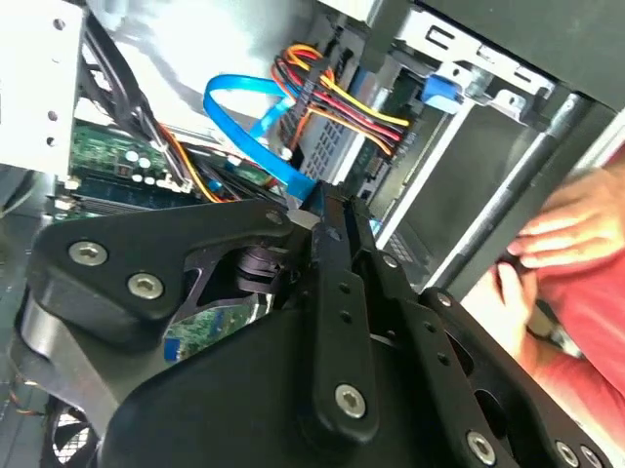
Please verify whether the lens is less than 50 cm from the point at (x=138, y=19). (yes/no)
Yes.
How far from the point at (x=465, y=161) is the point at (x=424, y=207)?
4.5 cm.
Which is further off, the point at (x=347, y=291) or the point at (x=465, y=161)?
The point at (x=465, y=161).
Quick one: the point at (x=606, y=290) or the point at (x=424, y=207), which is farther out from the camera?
The point at (x=606, y=290).
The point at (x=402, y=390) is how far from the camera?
7.9 cm.
